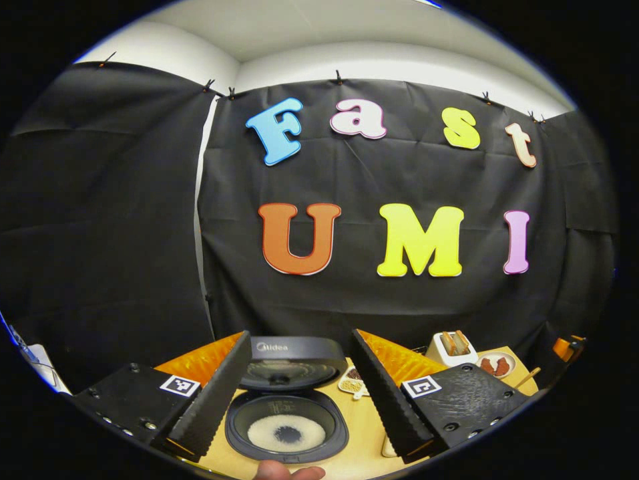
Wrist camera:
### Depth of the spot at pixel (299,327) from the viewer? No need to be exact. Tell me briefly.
I'd say 766 millimetres.

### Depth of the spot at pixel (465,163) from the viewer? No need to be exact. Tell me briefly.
I'd say 651 millimetres.

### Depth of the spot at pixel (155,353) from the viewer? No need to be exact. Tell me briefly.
I'd say 534 millimetres.

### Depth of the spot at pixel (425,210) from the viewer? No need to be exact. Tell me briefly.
I'd say 715 millimetres.

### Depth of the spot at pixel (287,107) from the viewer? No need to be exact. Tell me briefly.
I'd say 740 millimetres.

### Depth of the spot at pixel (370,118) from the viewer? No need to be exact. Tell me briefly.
I'd say 703 millimetres.

